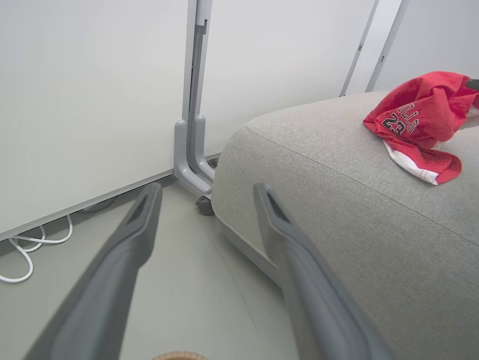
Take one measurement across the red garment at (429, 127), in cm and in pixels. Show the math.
Physical size ≈ 14.6 cm
Endpoints: (396, 161), (469, 88)
Apparent size = √((469 − 396)² + (161 − 88)²) = 103 px
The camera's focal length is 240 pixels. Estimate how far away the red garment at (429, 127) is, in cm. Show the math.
Depth = focal length × physical size / apparent size = 240 × 14.6 / 103 = 34.0 cm
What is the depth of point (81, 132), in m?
0.536
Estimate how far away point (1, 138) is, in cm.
43.5
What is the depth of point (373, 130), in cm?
42.4
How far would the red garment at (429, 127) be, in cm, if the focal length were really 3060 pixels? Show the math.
Depth = focal length × physical size / apparent size = 3060 × 14.6 / 103 = 433.7 cm
